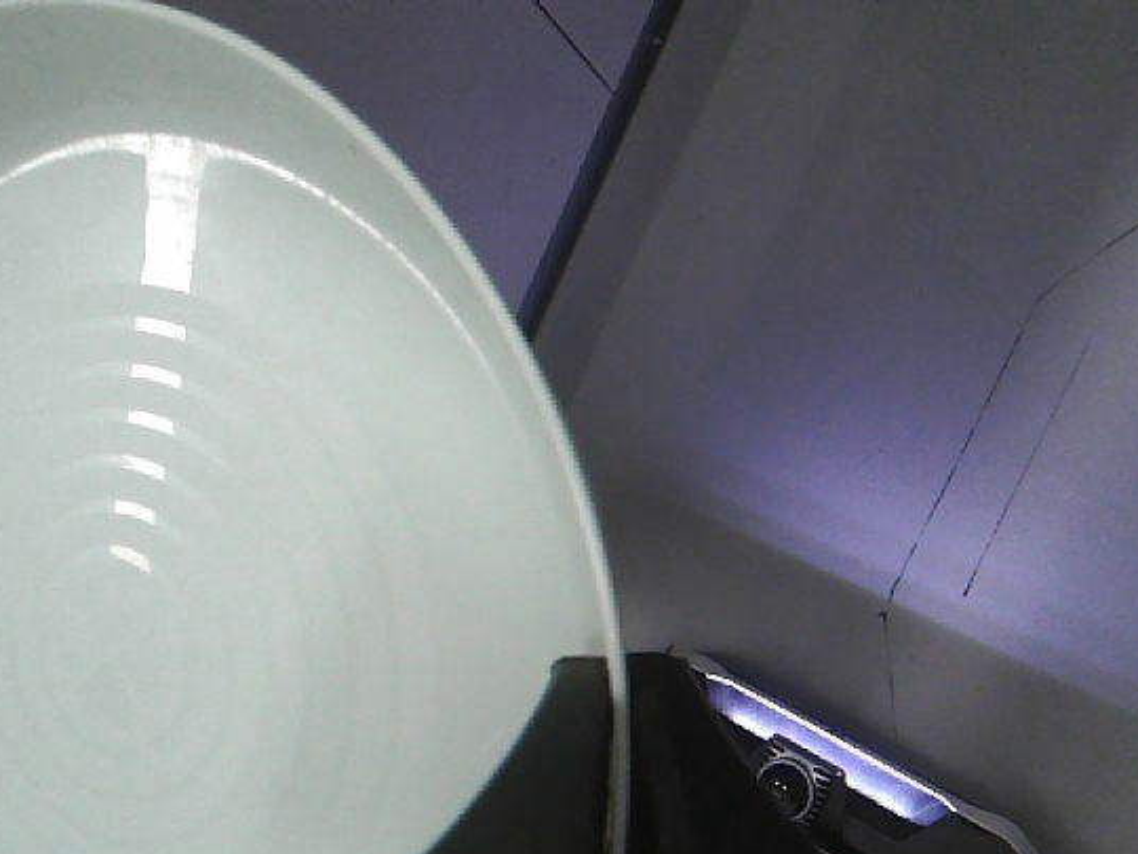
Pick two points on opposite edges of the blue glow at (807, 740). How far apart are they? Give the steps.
Actual size ≈ 27.0 cm
Edges: (706, 683), (943, 817)
Size in pixels = √((943 − 706)² + (817 − 683)²) = 272 px
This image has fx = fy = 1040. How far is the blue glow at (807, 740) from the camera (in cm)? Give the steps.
Depth = focal length × actual size ÷ size in pixels = 1040 × 27.0 ÷ 272 = 103.2 cm
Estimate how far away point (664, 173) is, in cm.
125.0
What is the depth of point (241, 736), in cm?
15.7
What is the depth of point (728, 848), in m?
0.078
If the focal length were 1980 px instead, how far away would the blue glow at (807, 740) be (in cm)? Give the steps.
Depth = focal length × actual size ÷ size in pixels = 1980 × 27.0 ÷ 272 = 196.5 cm
